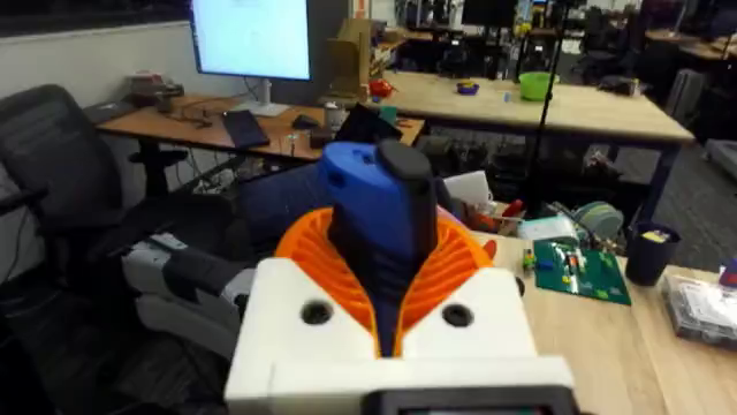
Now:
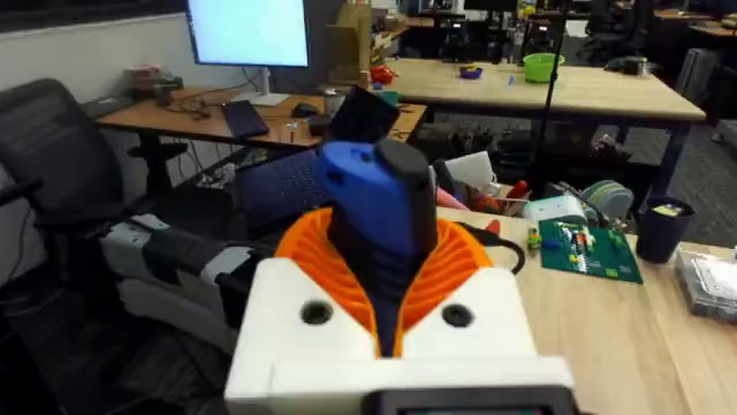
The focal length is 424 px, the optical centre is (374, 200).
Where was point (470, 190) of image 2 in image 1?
[467, 208]
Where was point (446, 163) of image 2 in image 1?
[444, 181]
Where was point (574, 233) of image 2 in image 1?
[566, 254]
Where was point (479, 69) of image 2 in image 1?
[476, 86]
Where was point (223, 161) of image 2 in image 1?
[220, 167]
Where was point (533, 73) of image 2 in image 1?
[529, 90]
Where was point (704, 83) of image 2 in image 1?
[692, 104]
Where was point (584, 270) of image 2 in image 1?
[576, 291]
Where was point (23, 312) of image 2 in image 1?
[17, 315]
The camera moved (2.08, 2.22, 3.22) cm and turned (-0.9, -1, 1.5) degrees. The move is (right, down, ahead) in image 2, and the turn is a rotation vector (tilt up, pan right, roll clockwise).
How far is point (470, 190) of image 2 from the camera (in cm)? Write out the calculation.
In image 1: (467, 208)
Lens distortion: small
Without the rotation = (467, 208) rotated by (0.9, 1, -1.5) degrees = (475, 199)
Parallax in y = 199 - 190 = 9 px, too small to triangulate
Depth ~ 113.0 cm
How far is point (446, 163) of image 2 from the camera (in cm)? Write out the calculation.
In image 1: (444, 181)
Lens distortion: small
Without the rotation = (444, 181) rotated by (0.9, 1, -1.5) degrees = (451, 172)
Parallax in y = 172 - 163 = 9 px, too small to triangulate
Depth ~ 116.4 cm
